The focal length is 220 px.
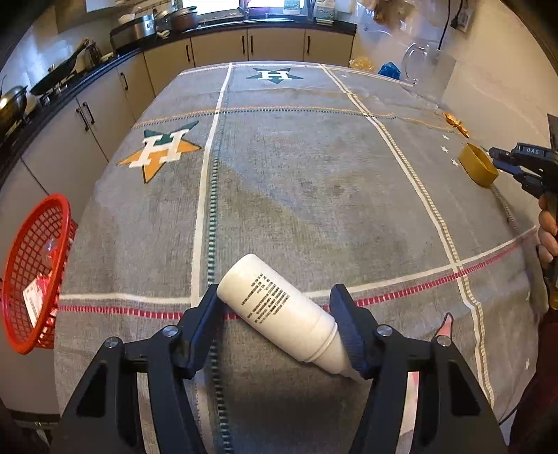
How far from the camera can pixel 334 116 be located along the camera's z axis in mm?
245

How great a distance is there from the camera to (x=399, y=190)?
179 mm

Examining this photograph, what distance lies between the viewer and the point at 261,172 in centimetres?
18.0

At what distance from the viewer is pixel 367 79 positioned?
367 mm

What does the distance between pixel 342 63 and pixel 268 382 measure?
1660mm

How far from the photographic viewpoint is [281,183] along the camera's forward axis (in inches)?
6.82

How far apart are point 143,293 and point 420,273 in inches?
7.78

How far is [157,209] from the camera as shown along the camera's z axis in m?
0.154

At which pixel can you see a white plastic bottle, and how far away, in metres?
(279, 311), 0.096 metres

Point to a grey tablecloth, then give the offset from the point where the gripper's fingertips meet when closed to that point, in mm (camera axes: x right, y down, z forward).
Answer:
(296, 182), offset (16, -76, 44)

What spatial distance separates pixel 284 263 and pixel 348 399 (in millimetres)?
97

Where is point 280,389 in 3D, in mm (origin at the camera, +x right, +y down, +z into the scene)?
(2, 87, 96)

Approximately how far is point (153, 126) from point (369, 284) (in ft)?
0.981

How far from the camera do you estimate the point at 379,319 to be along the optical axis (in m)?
0.118

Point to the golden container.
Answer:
[476, 166]

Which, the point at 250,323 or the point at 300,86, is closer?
the point at 250,323

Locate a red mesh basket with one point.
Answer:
(31, 272)

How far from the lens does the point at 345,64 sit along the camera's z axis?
1.100 m

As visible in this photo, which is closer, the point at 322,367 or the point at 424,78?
the point at 322,367

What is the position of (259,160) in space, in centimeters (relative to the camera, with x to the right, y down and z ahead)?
(-1.6, -6.6, 18.8)

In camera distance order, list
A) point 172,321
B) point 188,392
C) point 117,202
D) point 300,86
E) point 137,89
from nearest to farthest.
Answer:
point 188,392, point 172,321, point 117,202, point 300,86, point 137,89
